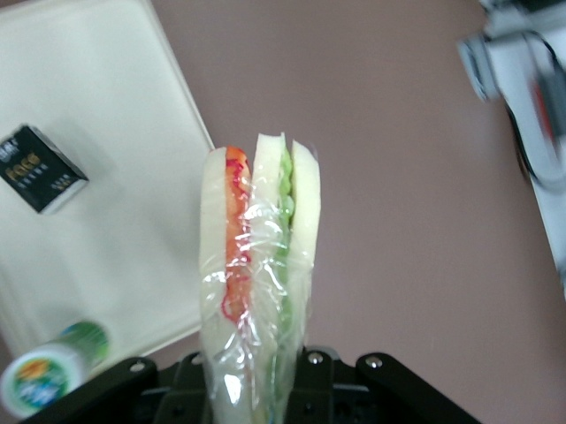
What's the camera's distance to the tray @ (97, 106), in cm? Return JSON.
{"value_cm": 36.3}
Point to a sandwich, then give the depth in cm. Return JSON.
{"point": [256, 265], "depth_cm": 12.3}
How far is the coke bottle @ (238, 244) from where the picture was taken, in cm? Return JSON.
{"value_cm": null}
